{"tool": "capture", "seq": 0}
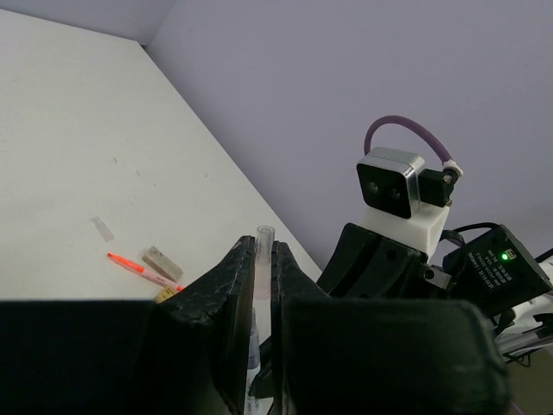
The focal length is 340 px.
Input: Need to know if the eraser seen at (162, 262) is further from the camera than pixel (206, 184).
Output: No.
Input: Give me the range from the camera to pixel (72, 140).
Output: 45.7 centimetres.
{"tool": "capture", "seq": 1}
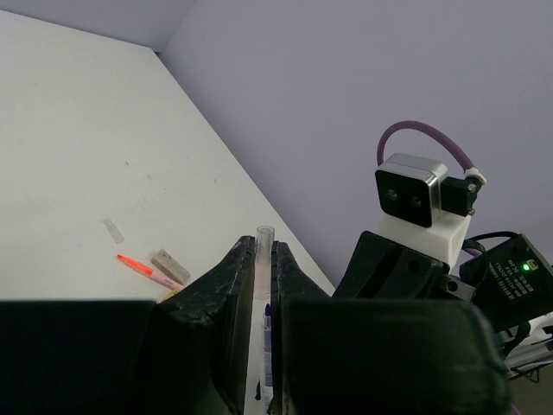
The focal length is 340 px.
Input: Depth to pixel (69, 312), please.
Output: 3.4 centimetres.
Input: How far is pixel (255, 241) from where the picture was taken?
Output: 14.1 centimetres.
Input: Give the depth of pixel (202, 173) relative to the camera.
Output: 62.9 centimetres.
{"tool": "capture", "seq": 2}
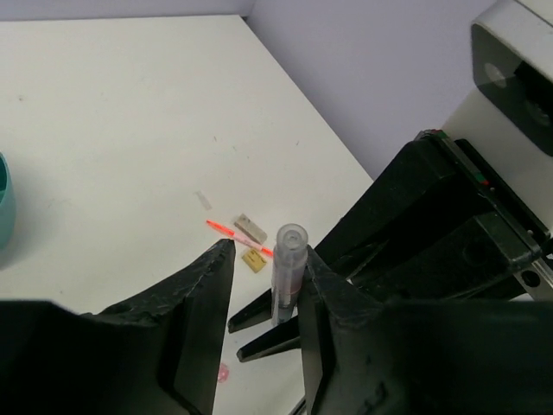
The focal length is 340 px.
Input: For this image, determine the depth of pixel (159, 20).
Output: 67.3 centimetres.
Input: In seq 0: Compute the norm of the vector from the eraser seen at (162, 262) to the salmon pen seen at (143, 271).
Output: 2.9 centimetres.
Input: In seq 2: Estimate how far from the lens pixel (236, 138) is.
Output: 61.4 centimetres.
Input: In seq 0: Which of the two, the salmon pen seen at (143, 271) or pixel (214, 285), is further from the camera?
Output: The salmon pen seen at (143, 271).
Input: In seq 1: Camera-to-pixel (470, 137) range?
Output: 61.5 centimetres.
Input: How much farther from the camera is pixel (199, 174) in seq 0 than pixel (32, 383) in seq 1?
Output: 59.6 centimetres.
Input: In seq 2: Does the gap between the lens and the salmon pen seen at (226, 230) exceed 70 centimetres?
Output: No.
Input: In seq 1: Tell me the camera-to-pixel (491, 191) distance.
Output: 62.3 centimetres.
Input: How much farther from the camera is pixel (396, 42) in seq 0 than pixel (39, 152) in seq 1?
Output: 21.5 centimetres.
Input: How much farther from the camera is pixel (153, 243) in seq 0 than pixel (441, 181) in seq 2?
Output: 32.5 centimetres.
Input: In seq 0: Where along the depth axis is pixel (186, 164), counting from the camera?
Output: 61.5 centimetres.
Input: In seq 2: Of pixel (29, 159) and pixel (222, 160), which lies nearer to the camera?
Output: Pixel (29, 159).
